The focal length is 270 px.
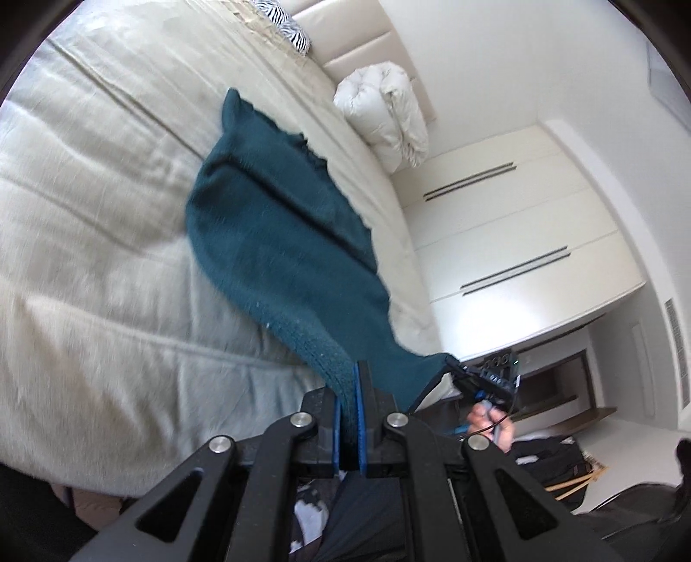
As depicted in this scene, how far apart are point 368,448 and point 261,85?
60.1 cm

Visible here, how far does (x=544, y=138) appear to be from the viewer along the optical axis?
1775 millimetres

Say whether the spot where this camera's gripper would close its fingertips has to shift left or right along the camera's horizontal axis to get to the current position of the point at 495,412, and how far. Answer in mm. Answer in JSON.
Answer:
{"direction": "right", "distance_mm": 301}

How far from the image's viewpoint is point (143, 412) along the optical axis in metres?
0.104

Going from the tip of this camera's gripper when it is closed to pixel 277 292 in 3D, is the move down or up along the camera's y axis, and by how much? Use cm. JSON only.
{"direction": "up", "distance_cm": 4.1}

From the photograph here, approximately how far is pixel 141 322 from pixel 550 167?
287.2cm

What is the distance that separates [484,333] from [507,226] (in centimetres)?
91.5

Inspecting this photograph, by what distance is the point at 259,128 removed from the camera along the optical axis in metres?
0.303

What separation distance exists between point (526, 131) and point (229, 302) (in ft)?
10.472

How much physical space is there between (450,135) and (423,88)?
68.7 cm

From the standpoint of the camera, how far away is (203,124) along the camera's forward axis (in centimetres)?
21.4

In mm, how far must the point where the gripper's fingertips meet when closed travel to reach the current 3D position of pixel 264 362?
105

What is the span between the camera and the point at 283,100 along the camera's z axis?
1.531 feet

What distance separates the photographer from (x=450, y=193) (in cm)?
218.7

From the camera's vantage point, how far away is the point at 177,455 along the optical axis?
11.2cm

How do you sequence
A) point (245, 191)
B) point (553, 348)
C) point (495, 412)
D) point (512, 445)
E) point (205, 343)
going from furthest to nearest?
1. point (553, 348)
2. point (495, 412)
3. point (512, 445)
4. point (245, 191)
5. point (205, 343)

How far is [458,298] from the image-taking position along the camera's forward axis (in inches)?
74.68

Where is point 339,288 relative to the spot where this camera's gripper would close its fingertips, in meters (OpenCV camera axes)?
(-0.009, -0.048, 0.247)

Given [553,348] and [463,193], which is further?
[553,348]

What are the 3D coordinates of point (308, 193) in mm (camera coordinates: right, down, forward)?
(-57, -157, 372)

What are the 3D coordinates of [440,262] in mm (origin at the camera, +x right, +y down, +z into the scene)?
(770, -296, 2048)

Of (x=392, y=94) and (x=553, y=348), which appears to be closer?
(x=392, y=94)

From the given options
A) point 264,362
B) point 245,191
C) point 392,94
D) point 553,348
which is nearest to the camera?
point 264,362

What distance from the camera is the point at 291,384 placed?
22.8cm

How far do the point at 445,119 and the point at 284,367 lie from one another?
260.4 centimetres

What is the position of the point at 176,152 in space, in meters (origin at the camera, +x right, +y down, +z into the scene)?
(-0.152, -0.131, 0.175)

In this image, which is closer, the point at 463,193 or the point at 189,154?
the point at 189,154
